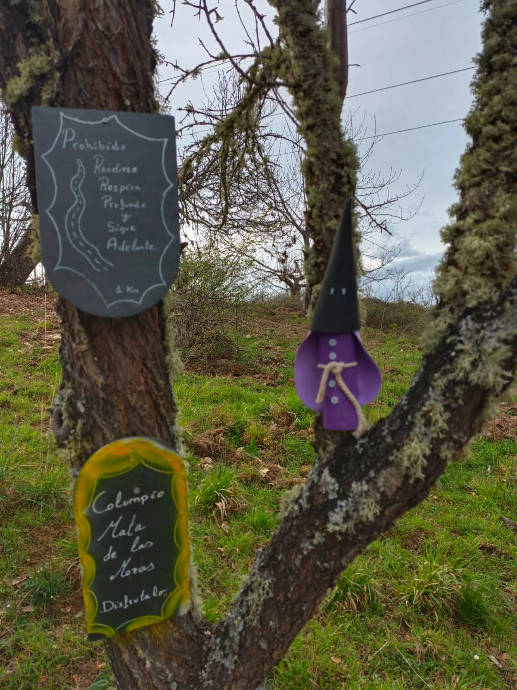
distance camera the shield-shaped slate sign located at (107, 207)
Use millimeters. 672 mm
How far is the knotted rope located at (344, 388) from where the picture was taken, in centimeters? 70.4 cm
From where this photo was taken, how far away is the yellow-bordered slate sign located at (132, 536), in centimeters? 76.0 cm
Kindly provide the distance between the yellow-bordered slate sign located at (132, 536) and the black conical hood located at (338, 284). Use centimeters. 42.4 cm
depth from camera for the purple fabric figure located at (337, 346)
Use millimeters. 714 mm
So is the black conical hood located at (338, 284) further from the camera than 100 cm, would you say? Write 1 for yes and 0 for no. 0
